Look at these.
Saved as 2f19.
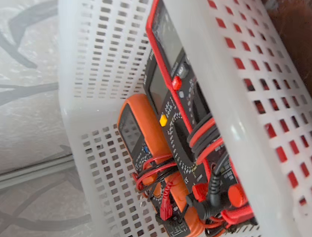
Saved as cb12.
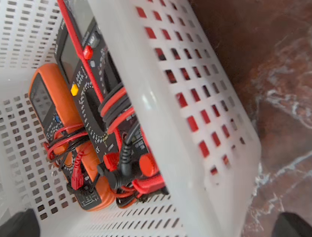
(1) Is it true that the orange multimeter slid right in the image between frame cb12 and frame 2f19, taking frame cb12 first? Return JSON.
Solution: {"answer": "yes"}
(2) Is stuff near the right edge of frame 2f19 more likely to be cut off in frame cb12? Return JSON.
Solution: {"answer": "no"}
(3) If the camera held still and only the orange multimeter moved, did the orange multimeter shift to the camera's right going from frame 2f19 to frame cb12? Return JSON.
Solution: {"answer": "no"}
